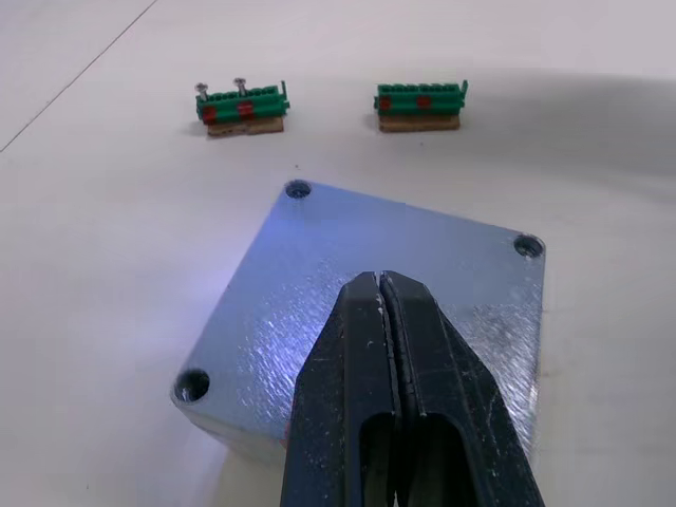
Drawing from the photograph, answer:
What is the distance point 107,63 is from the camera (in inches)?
10.24

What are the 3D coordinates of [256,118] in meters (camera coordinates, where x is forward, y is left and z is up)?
(0.221, 0.043, 0.071)

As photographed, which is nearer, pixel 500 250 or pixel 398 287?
pixel 398 287

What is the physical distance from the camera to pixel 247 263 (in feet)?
0.368

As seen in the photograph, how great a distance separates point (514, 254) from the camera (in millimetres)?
110

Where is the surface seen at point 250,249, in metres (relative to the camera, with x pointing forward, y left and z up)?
(0.115, 0.024, 0.001)

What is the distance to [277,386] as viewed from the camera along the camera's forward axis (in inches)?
3.64

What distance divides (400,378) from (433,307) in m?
0.020

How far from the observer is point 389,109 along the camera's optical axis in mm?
215

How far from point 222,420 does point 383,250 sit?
0.059 meters

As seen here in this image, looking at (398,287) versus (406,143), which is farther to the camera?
(406,143)

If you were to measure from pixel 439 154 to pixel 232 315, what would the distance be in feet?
0.486

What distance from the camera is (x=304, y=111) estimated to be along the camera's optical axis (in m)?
0.231

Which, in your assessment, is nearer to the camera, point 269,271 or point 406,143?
point 269,271

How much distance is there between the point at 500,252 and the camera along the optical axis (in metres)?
0.110

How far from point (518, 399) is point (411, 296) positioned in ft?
0.112

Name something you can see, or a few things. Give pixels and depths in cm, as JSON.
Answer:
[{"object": "lid", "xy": [318, 275], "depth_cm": 11.0}]

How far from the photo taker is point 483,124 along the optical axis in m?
0.223
